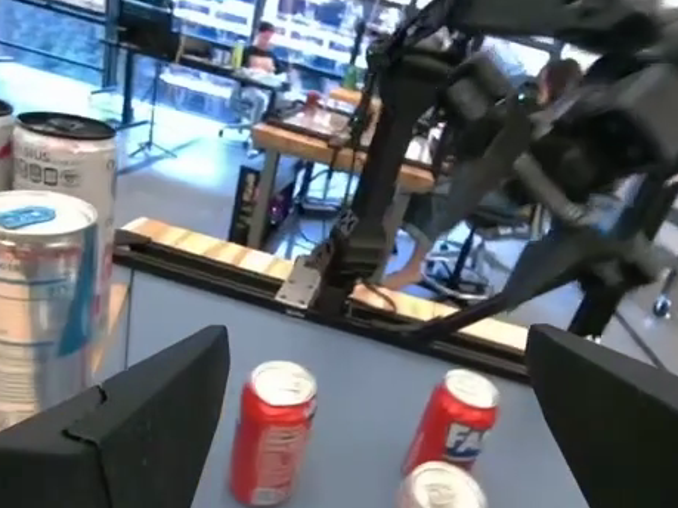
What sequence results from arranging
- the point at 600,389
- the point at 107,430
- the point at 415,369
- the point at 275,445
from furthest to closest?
the point at 415,369
the point at 275,445
the point at 600,389
the point at 107,430

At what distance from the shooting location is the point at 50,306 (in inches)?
8.61

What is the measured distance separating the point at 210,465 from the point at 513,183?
38.7 cm

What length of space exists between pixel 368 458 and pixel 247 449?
0.187 meters

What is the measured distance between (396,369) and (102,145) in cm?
52.3

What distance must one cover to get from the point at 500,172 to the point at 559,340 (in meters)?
0.245

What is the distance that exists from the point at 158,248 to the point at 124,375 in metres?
0.757

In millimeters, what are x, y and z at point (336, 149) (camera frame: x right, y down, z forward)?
(-14, -439, 2032)

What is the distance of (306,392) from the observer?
1.304 ft

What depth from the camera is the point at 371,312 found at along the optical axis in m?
0.754

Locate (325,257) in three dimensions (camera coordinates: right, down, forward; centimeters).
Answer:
(-2.0, 0.6, 70.1)

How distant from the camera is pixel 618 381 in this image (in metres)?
0.077

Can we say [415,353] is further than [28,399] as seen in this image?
Yes

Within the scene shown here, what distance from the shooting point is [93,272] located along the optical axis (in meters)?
0.232

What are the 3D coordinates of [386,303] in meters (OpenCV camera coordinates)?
(0.076, 0.080, 0.775)

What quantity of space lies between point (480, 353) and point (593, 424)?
0.695 metres

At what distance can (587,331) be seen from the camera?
0.662m

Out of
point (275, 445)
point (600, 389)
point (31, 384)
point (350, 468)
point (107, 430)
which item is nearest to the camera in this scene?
point (107, 430)

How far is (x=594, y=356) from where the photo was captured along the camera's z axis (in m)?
0.086

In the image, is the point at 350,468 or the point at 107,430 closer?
the point at 107,430

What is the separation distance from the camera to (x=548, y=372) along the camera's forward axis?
0.319 feet

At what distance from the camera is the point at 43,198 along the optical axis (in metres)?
0.232

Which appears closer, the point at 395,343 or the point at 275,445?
the point at 275,445
